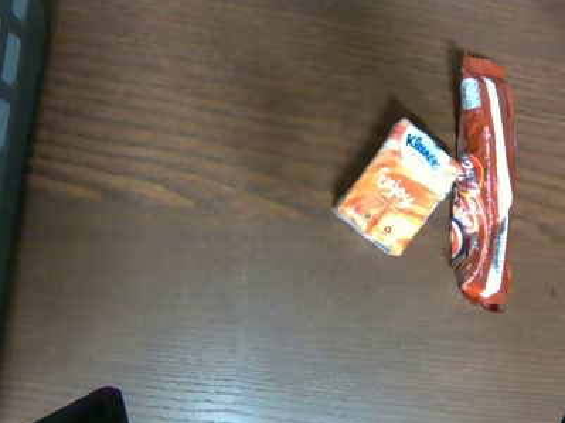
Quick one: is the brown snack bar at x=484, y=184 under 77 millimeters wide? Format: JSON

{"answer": true}

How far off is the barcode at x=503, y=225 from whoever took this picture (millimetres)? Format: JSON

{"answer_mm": 303}

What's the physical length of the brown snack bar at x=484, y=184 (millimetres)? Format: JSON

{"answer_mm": 166}

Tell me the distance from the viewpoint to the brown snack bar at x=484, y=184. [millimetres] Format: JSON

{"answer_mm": 304}

